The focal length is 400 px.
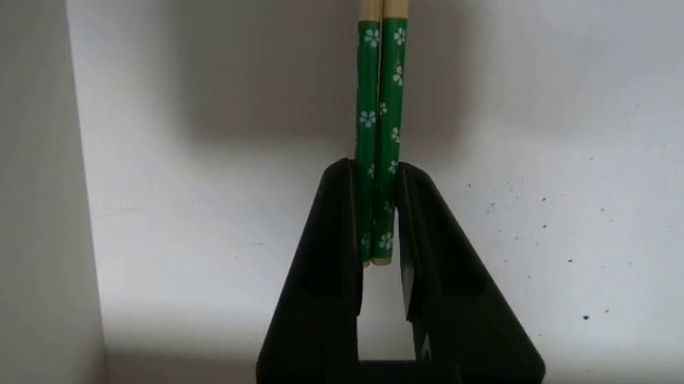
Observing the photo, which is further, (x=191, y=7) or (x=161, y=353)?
(x=161, y=353)

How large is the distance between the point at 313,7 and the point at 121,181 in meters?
0.096

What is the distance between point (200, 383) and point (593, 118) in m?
0.208

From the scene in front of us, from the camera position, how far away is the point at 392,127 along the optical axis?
4.74 inches

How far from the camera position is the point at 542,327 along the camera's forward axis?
186 millimetres

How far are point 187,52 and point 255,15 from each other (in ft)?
0.087

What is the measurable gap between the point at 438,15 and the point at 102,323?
18.6cm

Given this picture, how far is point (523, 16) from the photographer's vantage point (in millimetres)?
138

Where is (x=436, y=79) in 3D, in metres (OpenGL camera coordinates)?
(0.035, 0.041, -0.144)

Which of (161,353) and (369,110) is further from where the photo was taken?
(161,353)

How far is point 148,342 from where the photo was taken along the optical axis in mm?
179

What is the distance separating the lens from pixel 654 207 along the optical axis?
166 mm

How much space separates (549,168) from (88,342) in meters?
0.205

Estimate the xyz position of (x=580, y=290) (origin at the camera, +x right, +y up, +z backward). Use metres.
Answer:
(0.110, -0.045, -0.180)

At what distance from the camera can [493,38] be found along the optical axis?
0.460 feet

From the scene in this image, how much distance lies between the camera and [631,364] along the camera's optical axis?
0.199 m

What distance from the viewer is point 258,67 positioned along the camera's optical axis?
0.142m

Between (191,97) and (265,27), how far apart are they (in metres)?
0.036

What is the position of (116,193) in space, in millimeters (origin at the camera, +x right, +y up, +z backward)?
(-86, -1, -152)

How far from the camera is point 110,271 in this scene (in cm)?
16.5
